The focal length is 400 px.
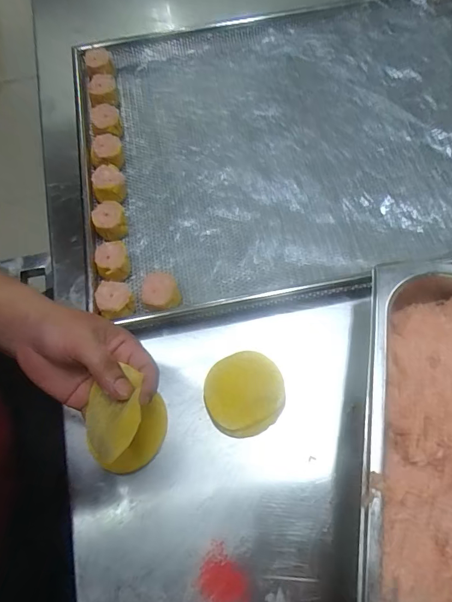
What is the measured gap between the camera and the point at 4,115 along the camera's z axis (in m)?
1.57

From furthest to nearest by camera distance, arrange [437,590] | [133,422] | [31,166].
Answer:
[31,166], [437,590], [133,422]

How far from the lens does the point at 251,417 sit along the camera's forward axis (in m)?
0.39

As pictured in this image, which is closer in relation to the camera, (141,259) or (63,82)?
(141,259)

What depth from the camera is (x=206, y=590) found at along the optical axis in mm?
354

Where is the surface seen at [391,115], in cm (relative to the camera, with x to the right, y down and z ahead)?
(21.1, -23.6, 51.3)

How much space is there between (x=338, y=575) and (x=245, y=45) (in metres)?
0.64

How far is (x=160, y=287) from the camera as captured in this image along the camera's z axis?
1.360 ft

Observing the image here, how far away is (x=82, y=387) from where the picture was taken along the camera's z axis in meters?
0.34

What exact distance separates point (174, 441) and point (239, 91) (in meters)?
0.44

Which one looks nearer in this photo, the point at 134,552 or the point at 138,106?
the point at 134,552

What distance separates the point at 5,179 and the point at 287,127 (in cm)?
144.3

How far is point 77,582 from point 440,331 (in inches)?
15.65

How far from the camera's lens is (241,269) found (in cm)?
44.9

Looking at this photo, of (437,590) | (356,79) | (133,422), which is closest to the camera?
(133,422)

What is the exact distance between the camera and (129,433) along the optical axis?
11.00 inches

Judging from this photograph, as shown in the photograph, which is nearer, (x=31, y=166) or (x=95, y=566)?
(x=95, y=566)

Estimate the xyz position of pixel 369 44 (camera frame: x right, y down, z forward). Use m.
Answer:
(0.194, -0.348, 0.546)

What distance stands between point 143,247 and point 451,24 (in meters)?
0.54

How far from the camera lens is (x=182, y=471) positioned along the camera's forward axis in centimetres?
39.1

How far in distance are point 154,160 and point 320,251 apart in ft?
0.79

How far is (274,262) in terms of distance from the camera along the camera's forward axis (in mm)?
447

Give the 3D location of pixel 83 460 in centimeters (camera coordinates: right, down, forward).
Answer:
(-14.1, 15.8, 39.8)
